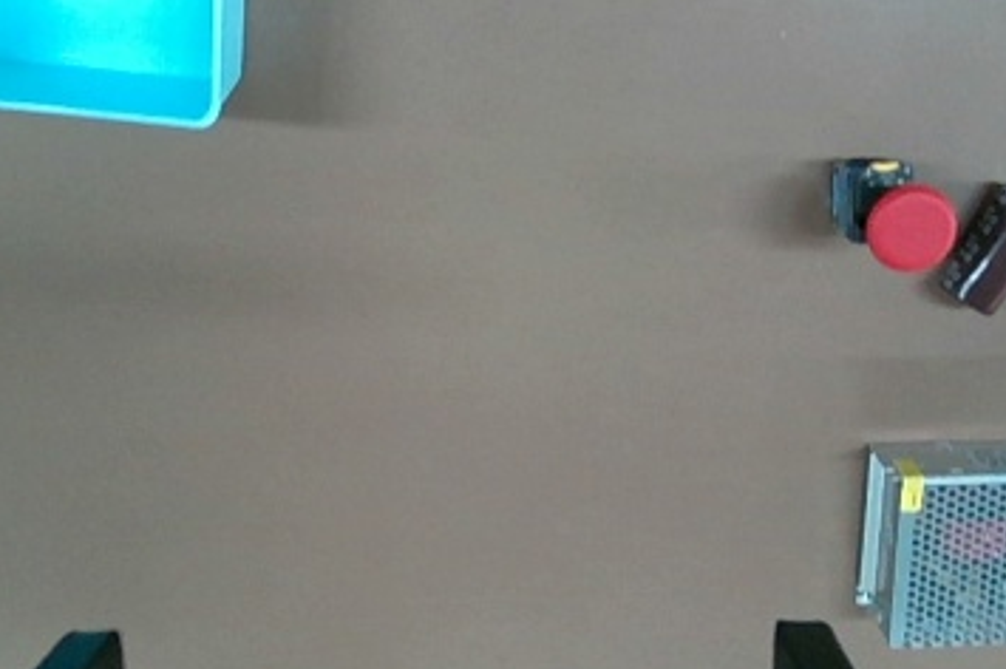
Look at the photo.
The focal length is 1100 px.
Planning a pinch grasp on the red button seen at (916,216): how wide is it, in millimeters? Around 37 mm across.
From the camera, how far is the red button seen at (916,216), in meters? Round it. Roughly 0.47 m from the viewpoint.
